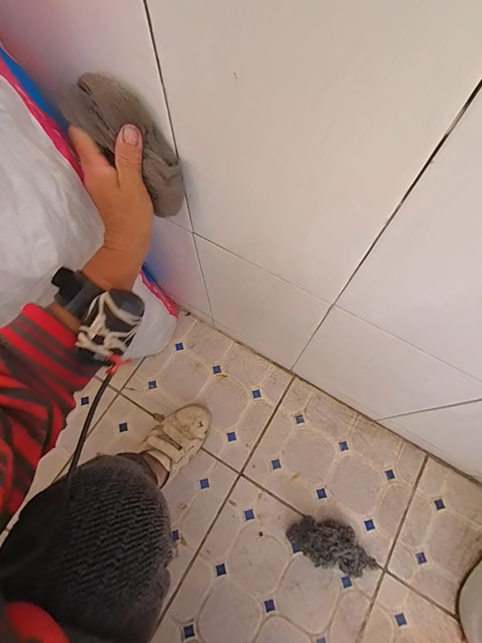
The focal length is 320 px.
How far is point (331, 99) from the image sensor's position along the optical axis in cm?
35.0

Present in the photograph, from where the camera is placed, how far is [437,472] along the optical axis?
2.066 feet

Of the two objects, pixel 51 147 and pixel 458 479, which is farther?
pixel 458 479

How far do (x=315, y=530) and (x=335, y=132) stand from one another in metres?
0.62

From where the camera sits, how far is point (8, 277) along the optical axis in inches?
12.27

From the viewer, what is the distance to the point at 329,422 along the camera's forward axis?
661mm

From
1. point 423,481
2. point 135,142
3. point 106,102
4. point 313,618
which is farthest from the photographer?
point 423,481

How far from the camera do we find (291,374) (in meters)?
0.69

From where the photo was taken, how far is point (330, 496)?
0.61 meters

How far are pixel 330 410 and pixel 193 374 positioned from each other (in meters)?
0.30

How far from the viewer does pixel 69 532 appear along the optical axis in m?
0.23

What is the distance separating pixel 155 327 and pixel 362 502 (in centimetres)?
52.4

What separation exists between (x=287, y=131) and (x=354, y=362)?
0.46 meters

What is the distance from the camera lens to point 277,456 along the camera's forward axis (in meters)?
0.64

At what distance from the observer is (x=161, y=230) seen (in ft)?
2.09

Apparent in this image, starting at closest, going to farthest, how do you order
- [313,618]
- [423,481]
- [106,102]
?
1. [106,102]
2. [313,618]
3. [423,481]

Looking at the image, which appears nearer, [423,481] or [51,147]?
[51,147]

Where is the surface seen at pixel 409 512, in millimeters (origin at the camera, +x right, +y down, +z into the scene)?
(321, 364, 604)

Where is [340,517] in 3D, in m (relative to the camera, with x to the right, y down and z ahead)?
(0.188, 0.371, 0.600)

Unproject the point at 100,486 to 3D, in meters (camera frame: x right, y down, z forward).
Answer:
(-0.115, 0.135, 0.259)

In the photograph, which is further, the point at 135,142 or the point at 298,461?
the point at 298,461

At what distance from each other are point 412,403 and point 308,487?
0.26m

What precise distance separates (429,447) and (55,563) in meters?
0.65
